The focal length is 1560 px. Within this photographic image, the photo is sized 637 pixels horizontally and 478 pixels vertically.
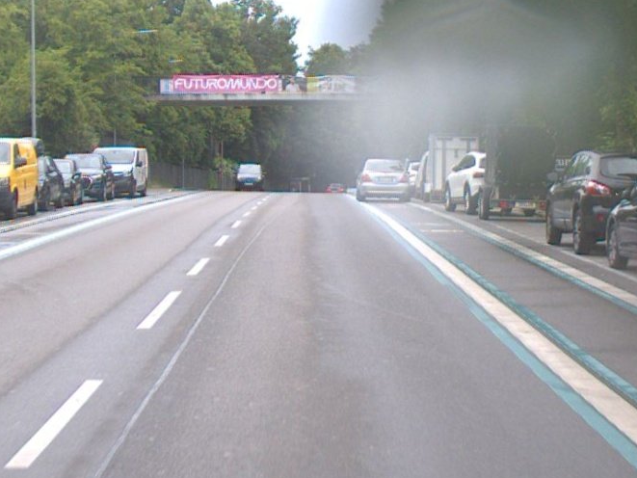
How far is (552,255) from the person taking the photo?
2296cm

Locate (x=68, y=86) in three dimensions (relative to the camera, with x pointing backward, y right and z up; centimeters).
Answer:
(-7417, -1193, 695)

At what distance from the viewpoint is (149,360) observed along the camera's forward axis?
451 inches

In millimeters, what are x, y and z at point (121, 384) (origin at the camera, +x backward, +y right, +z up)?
(-10328, -1294, -907)

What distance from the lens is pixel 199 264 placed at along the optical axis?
67.9 ft

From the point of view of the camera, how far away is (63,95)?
73.9 m

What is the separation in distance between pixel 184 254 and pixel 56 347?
10699 millimetres

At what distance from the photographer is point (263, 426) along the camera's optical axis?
8.69 m

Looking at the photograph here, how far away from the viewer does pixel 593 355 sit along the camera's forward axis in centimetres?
1196

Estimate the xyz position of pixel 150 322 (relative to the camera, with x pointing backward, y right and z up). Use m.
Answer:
(-13.87, -1.49, -0.70)

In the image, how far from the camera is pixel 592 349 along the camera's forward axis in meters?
12.2

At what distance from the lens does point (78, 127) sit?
75.9m

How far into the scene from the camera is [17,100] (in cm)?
7447
